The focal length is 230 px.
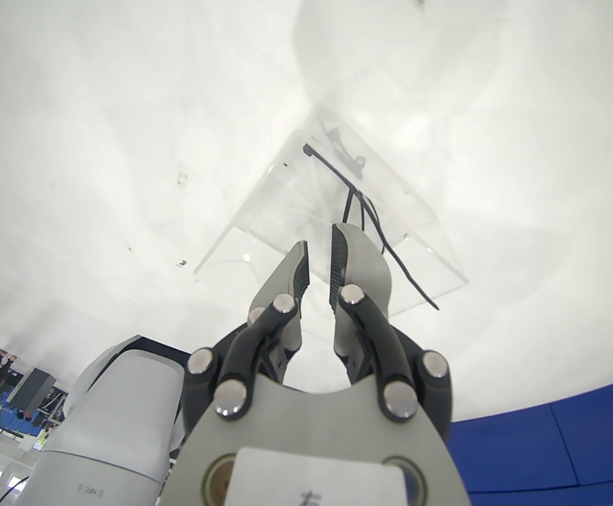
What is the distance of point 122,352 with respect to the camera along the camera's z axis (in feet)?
1.452

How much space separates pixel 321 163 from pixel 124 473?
565 millimetres

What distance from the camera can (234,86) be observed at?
0.298 feet

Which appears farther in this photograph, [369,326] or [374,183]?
[374,183]

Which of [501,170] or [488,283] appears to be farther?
[488,283]

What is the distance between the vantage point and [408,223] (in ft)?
0.403

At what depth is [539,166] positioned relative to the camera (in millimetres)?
93

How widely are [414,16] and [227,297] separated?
0.677 feet

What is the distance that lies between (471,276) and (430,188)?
0.073 metres

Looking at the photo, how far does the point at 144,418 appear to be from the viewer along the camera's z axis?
1.245 ft

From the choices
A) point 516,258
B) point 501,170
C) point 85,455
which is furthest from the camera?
point 85,455

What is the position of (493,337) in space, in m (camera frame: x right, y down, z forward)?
(0.154, 0.079, 0.184)

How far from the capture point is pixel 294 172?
0.113 m

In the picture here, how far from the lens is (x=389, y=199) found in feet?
0.376

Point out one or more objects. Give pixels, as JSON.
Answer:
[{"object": "shallow clear plastic tray", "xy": [249, 224]}, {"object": "long black plastic zip tie", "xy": [331, 169]}]

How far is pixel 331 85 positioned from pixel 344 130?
1.8 centimetres

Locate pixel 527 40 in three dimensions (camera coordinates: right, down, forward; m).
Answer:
(0.073, -0.067, 0.067)

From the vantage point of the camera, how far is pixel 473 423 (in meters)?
0.383
